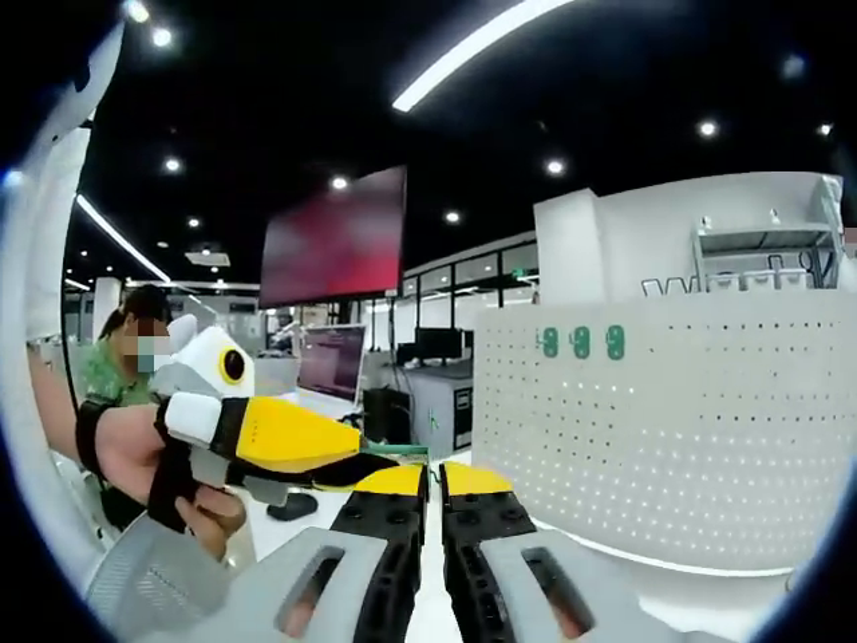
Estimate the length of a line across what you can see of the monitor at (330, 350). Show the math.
Actual span ≈ 21.6 cm
Endpoints: (327, 394), (333, 325)
Apparent span = √((333 - 327)² + (394 - 325)²) = 69 px
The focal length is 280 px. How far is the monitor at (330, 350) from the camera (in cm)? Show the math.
Distance = focal length × actual span / apparent span = 280 × 21.6 / 69 = 87.7 cm
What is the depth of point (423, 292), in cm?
553.0
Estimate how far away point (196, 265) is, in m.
4.073
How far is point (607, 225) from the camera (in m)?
2.375
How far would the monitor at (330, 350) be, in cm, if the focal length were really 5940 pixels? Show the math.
Distance = focal length × actual span / apparent span = 5940 × 21.6 / 69 = 1859.5 cm
